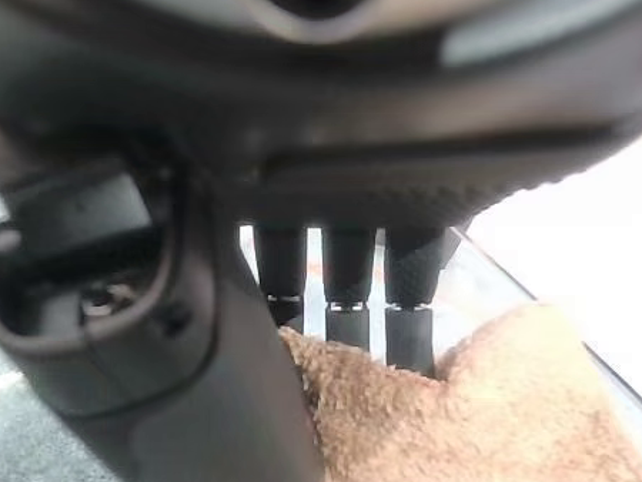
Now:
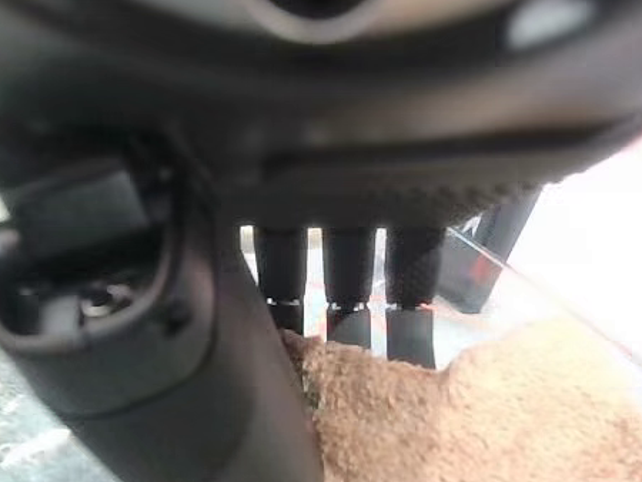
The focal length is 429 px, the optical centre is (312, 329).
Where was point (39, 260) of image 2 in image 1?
on the gripper
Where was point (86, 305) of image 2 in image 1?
on the gripper
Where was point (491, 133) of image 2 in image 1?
on the gripper
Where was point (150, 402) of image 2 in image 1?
on the gripper
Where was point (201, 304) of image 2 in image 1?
on the gripper
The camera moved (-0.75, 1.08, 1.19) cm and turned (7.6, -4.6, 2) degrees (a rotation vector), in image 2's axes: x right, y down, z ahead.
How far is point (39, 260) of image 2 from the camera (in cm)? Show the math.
Same point in image 1: it moves with the camera, so can't triangulate
Estimated depth ≈ 5.3 cm
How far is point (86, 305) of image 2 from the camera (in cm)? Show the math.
Same point in image 1: it moves with the camera, so can't triangulate
Estimated depth ≈ 5.2 cm
